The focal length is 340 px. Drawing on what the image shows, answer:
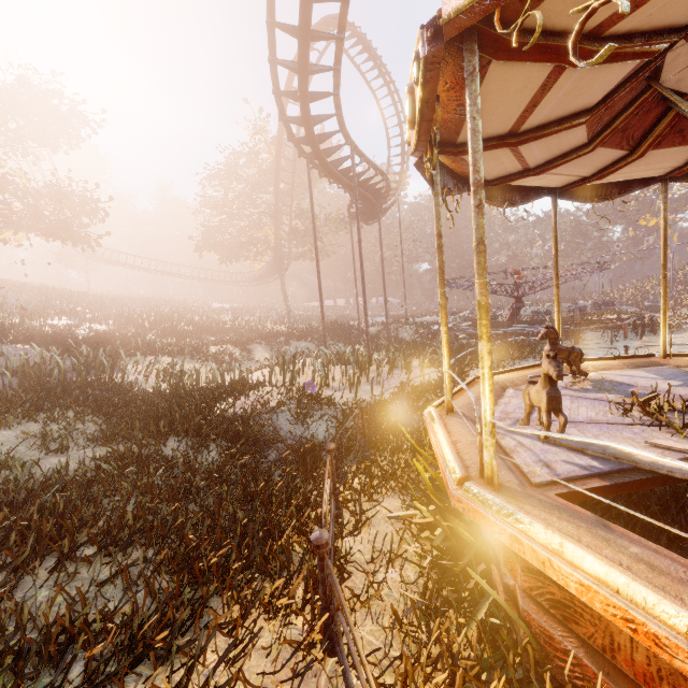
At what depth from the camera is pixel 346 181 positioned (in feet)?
52.0

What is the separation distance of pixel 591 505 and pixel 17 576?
7219 mm

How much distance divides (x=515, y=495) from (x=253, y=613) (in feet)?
8.98

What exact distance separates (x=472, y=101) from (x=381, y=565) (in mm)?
4789

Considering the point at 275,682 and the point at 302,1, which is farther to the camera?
the point at 302,1

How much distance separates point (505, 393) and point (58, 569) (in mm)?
6114

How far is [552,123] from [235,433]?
285 inches

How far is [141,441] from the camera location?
21.4 feet

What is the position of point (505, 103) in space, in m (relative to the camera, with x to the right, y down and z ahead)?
(1.58, -2.34, 3.35)

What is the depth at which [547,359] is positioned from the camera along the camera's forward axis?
3279 mm

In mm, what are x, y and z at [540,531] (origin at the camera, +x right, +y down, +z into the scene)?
(1228, 1174, 2152)

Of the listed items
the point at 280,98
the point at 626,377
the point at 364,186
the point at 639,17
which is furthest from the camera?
the point at 364,186

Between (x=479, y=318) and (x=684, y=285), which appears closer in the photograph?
(x=479, y=318)

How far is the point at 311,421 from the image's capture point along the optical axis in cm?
858

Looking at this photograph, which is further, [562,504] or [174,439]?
[174,439]

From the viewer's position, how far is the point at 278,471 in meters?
6.91

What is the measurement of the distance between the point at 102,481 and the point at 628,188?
33.7 feet

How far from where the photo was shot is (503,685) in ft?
8.29

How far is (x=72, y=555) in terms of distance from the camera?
3.71m

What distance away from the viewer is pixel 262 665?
284cm

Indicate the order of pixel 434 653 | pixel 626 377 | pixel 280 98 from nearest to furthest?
pixel 434 653, pixel 626 377, pixel 280 98

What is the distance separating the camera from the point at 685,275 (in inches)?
1628

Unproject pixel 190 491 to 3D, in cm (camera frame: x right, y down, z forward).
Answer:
(-250, 242, 562)
